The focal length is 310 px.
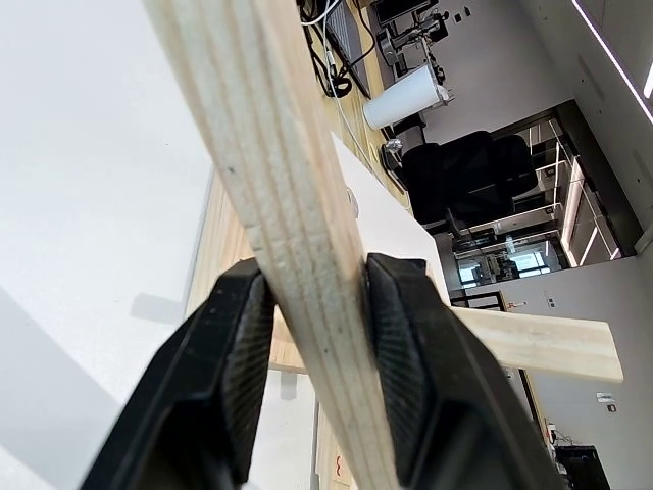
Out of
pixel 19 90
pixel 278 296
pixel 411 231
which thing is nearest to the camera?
pixel 278 296

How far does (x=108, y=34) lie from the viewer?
0.22 m

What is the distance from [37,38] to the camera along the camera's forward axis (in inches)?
6.87

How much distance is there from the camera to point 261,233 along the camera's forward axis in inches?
2.98

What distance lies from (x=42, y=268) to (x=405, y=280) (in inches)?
6.90

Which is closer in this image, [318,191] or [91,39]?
[318,191]

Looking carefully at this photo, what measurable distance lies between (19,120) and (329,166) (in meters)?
0.18

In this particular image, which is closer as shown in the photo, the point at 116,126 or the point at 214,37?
the point at 214,37

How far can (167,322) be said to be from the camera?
0.647ft

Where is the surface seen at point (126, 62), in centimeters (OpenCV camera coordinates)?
(-14.2, -13.7, 22.2)

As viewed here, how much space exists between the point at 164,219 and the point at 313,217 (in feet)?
0.59

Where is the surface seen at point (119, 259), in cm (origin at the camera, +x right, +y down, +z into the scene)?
(-12.0, 0.4, 18.3)

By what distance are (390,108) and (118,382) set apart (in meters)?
0.77

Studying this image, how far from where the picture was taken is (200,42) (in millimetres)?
62

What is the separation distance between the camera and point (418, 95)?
0.71m

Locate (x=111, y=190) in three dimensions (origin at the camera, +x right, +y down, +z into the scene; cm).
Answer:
(-13.0, -3.8, 19.0)

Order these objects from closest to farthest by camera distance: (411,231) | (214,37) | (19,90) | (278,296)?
(214,37) → (278,296) → (19,90) → (411,231)

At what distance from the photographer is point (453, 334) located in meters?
0.06

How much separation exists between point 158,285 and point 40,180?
8.1 cm

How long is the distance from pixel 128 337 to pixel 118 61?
0.624ft

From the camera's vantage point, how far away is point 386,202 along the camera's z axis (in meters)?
0.65

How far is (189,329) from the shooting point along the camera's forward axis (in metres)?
0.06

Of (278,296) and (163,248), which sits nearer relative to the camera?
(278,296)
